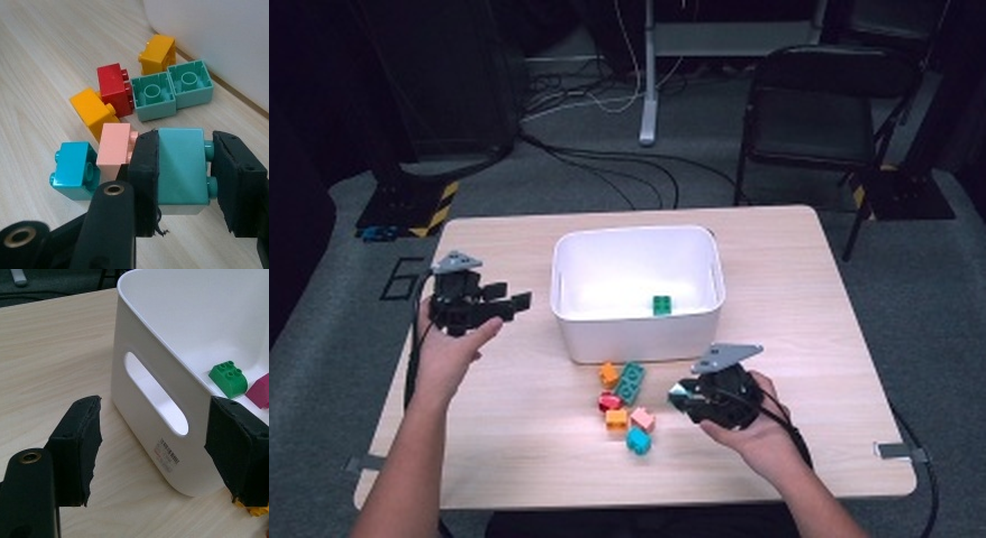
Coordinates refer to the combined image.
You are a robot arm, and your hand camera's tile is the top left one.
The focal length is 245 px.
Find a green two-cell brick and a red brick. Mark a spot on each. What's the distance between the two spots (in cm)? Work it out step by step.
Green two-cell brick: at (170, 89), depth ≈ 19.2 cm
Red brick: at (114, 87), depth ≈ 18.6 cm
Gap in the image plane ≈ 4.3 cm
Depth gap = 19.2 - 18.6 = 0.6 cm
Straight-line distance = √(gap in the image plane² + depth gap²) = √(4.3² + 0.6²) = 4.3 cm
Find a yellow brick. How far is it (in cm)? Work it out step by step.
Position in the image: (91, 112)
Opposite edges: (82, 120), (105, 104)
Span in the image = √((105 - 82)² + (120 - 104)²) = 28 px
Real span ≈ 2.0 cm
Distance = focal length × real span / span in the image = 245 × 2.0 / 28 = 17.5 cm
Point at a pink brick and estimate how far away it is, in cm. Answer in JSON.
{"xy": [116, 143], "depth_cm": 16.0}
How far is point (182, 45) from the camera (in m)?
0.22
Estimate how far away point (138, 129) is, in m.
0.20
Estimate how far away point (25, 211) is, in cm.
17.5
